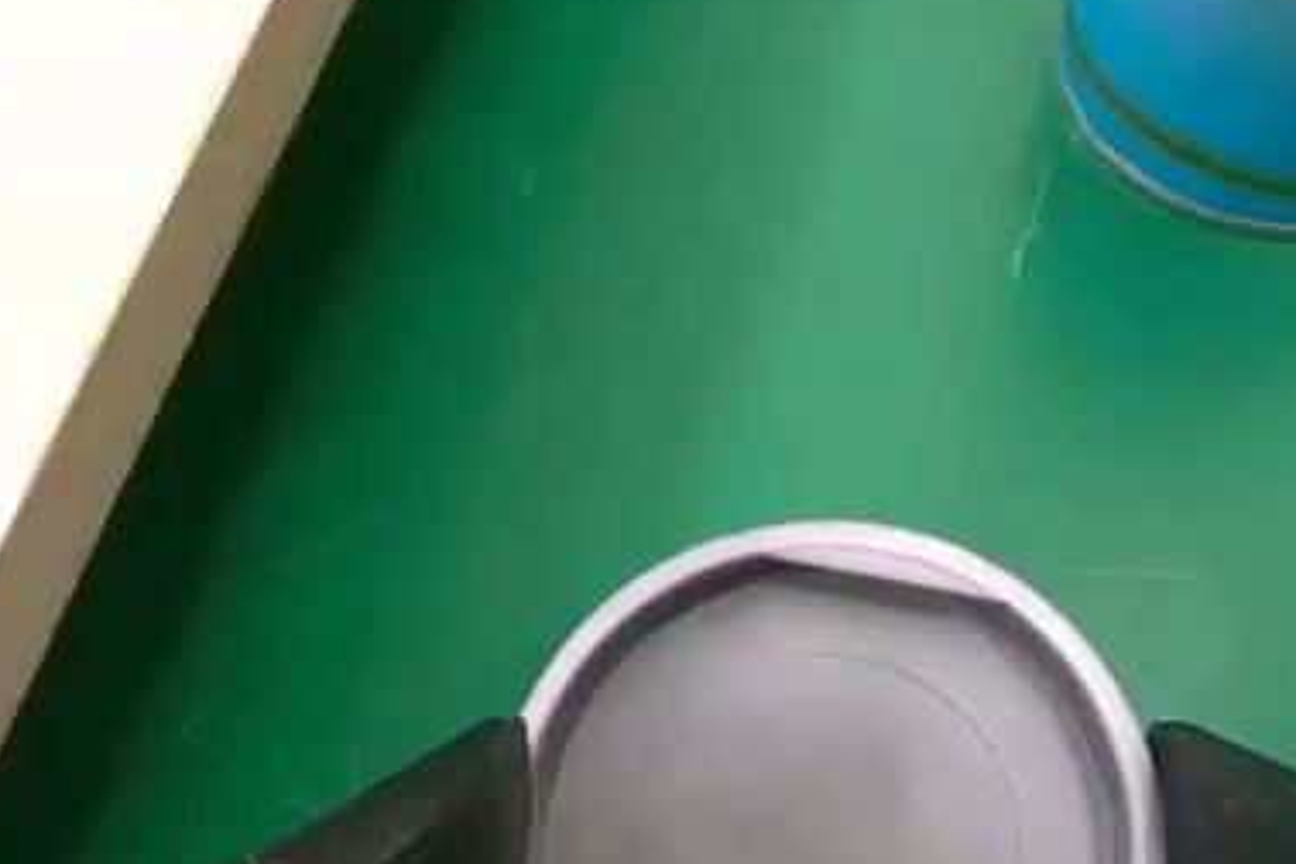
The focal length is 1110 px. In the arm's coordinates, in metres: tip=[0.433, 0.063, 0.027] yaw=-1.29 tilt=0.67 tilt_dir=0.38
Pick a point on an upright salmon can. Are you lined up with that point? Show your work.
Upright salmon can: at (831, 848)
Going straight down, the gripper lands at: (843, 771)
Offset right in the image ≈ -0.002 m
Offset up in the image ≈ -0.007 m
Image right, in the arm's axes = (cos(yaw), sin(yaw)) = (cos(-1.29), sin(-1.29)) = (0.277, -0.961)
Image up, in the arm's axes = (-sin(yaw), cos(yaw)) = (0.961, 0.277)
Move = offset right × image right + offset up × image up = -0.002 × (0.277, -0.961) + (-0.007) × (0.961, 0.277) = (-0.007, 0.000) m
Target = tip + move = (0.433, 0.063) + (-0.007, 0.000) = (0.426, 0.063) m
Distance to move = √((-0.007)² + 0.000²) = 0.007 m
Lined up (within 0.02 m)? 0.007 < 0.02, so yes
